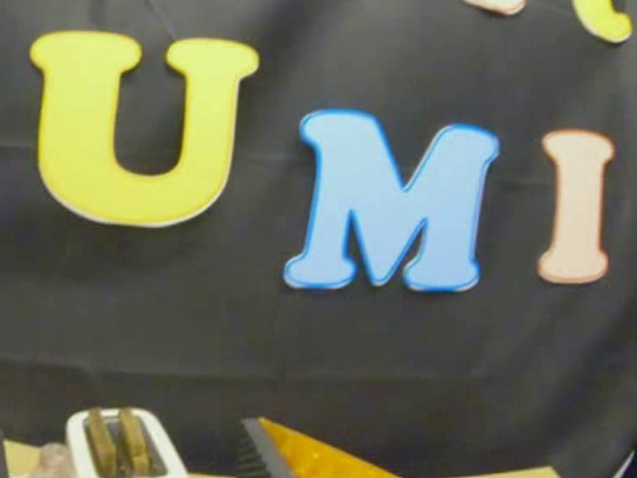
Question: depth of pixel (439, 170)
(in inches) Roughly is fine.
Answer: 35

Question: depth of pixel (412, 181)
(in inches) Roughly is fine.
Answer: 34

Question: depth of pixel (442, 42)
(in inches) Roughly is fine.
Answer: 34

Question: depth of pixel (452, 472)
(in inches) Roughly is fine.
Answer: 39

